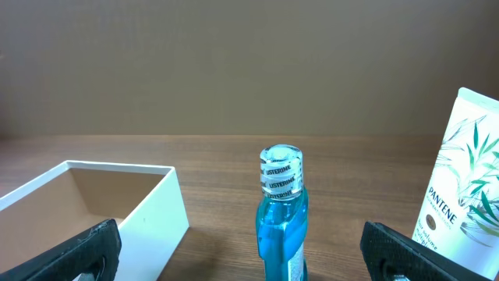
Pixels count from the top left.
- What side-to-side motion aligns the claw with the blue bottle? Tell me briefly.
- 1.0 in right, approximately.
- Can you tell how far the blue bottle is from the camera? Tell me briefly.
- It's about 7.0 in away.
